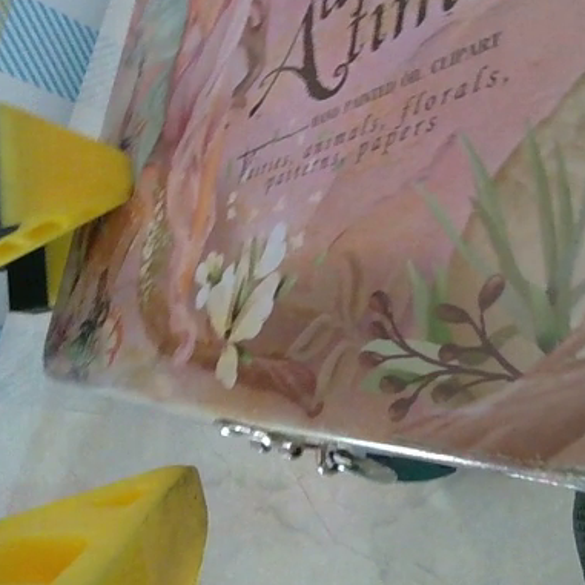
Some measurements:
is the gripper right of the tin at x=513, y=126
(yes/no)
no

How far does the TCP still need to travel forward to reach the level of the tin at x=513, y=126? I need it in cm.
1.3cm

